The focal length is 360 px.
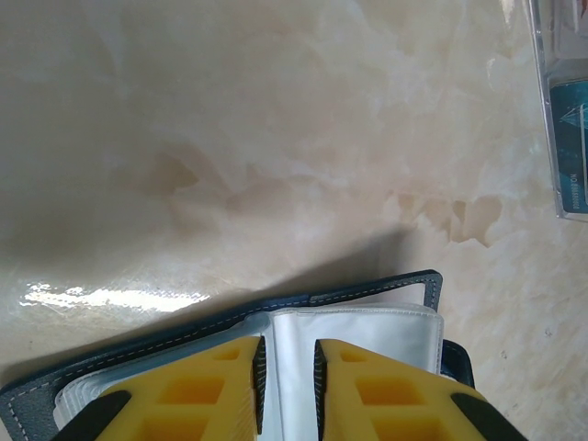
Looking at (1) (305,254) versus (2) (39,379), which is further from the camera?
(1) (305,254)

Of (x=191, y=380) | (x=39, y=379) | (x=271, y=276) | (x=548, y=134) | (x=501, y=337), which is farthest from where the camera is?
(x=501, y=337)

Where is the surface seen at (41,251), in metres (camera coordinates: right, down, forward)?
(-0.067, 0.008, 0.098)

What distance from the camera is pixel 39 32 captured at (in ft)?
0.270

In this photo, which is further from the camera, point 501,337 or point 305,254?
point 501,337

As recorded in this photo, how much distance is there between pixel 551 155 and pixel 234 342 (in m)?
0.200

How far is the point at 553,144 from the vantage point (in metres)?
0.189

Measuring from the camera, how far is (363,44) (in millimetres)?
121

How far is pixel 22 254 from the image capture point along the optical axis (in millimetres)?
96

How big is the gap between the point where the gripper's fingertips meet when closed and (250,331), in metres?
0.039

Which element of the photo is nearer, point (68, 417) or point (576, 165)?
point (68, 417)

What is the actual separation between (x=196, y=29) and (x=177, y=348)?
97 millimetres

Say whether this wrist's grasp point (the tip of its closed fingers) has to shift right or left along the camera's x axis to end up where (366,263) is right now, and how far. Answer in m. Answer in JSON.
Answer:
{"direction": "right", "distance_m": 0.033}

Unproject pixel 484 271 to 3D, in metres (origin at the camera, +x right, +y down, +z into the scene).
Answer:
(0.111, 0.027, 0.202)

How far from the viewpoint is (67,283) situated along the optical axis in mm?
104

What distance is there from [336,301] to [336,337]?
15 millimetres

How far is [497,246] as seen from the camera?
0.657 ft

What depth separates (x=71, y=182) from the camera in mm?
96

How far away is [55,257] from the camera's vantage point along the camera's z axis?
0.100 metres

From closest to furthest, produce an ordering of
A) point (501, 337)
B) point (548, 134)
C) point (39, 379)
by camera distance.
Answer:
point (39, 379)
point (548, 134)
point (501, 337)

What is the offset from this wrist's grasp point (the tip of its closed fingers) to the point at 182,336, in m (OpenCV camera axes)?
(-0.036, 0.004, 0.028)

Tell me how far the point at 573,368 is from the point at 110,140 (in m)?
0.414

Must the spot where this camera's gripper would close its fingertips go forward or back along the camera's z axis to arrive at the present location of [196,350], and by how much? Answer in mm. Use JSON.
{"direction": "forward", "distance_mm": 27}

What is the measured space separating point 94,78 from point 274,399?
0.426 feet

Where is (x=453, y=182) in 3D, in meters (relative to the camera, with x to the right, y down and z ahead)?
(0.076, -0.019, 0.165)

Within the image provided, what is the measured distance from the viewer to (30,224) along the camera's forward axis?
9.4 centimetres

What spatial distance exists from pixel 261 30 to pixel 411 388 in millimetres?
100
